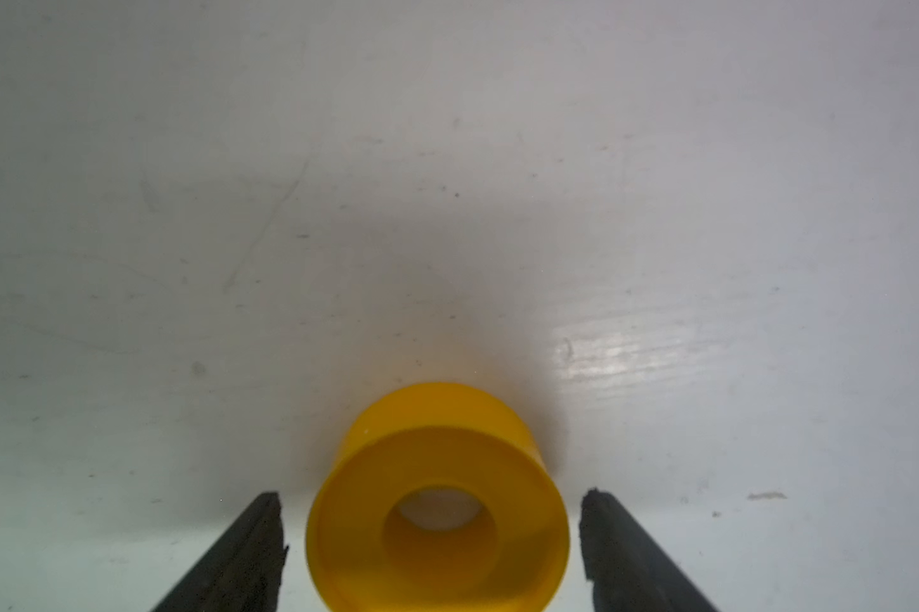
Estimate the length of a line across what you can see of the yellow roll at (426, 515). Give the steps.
Real span ≈ 5.6 cm
Opposite edges: (331, 470), (560, 580)
Apparent span = √((560 − 331)² + (580 − 470)²) = 254 px
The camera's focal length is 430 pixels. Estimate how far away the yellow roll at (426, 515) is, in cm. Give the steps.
Depth = focal length × real span ÷ apparent span = 430 × 5.6 ÷ 254 = 9.5 cm
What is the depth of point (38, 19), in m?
0.082
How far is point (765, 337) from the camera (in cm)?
9.8
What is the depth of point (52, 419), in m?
0.101
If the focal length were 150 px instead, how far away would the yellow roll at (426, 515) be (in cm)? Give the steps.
Depth = focal length × real span ÷ apparent span = 150 × 5.6 ÷ 254 = 3.3 cm
